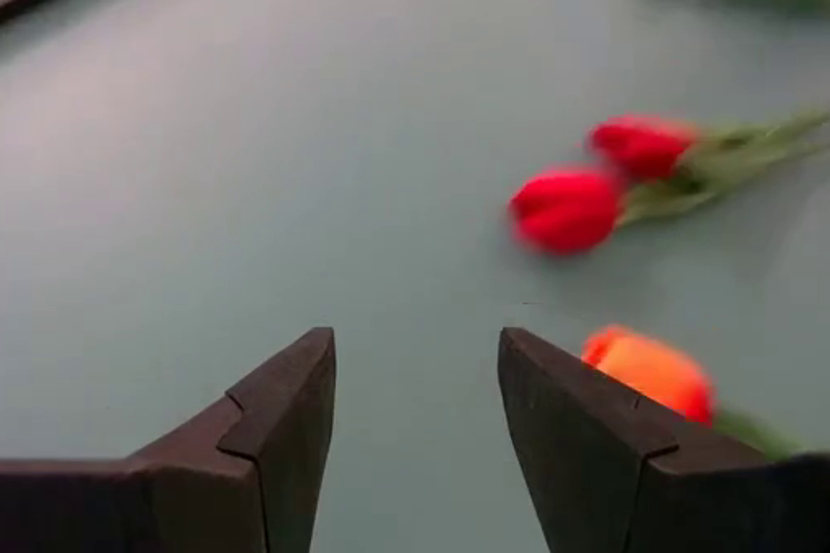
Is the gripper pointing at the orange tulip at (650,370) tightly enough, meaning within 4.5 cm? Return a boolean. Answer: False
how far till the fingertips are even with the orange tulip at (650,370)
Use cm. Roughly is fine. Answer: Around 6 cm.
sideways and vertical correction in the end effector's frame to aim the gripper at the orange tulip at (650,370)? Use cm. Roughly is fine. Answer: 8 cm right, 4 cm down.
